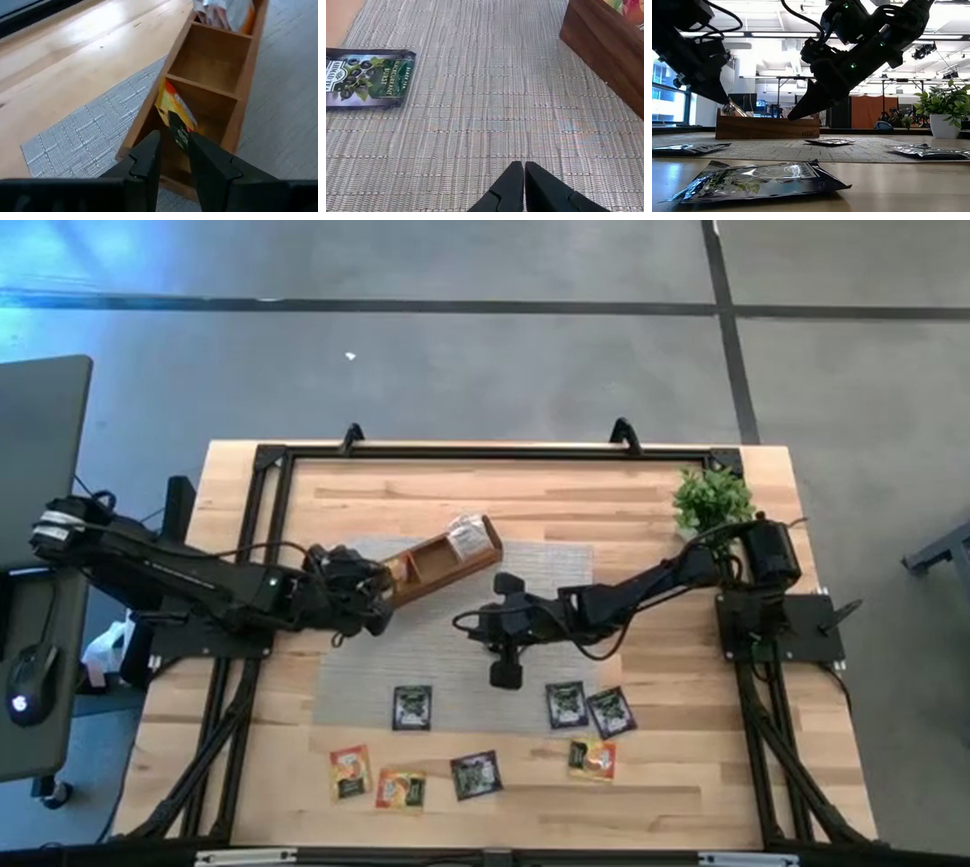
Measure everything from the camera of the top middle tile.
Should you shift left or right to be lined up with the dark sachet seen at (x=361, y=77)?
left
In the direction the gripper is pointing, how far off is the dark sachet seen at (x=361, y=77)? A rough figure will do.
approximately 10 cm
